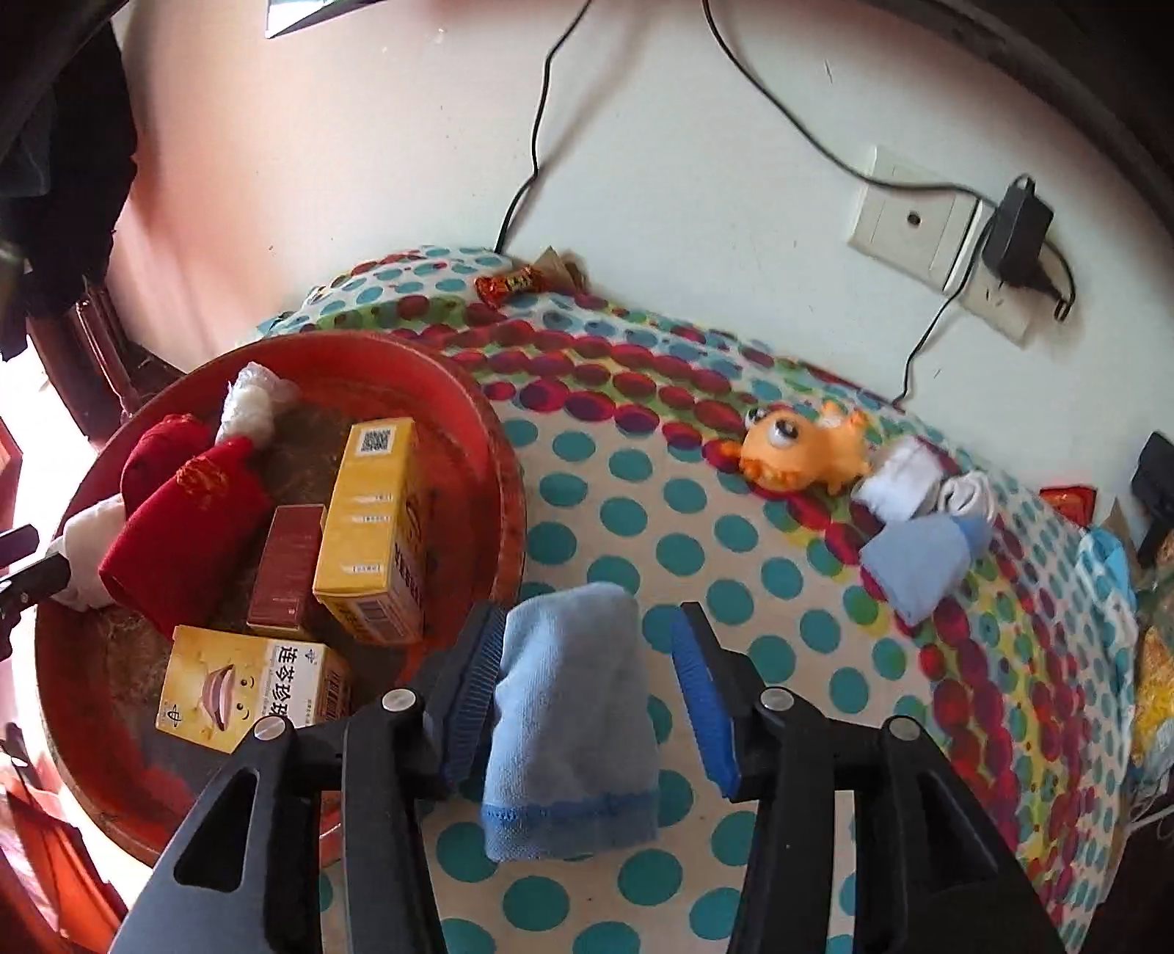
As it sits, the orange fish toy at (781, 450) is 4.7 centimetres tall.
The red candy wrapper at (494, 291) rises 2.2 centimetres from the tabletop.
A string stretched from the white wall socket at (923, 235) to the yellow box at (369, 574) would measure 37.8 centimetres.
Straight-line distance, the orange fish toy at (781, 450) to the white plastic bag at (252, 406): 29.8 centimetres.
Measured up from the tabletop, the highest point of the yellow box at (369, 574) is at 5.1 centimetres.
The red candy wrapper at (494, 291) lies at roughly 33.8 centimetres from the camera.
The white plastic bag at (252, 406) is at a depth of 21.0 centimetres.
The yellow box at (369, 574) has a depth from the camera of 13.9 centimetres.
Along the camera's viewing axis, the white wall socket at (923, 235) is 20.7 centimetres out.
